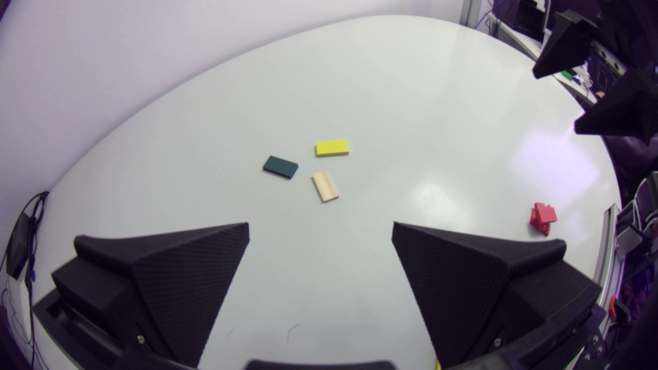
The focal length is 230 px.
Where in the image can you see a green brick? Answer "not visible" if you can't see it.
[281, 167]

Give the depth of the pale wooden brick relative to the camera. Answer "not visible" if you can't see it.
Roughly 0.274 m.

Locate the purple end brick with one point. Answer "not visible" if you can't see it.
not visible

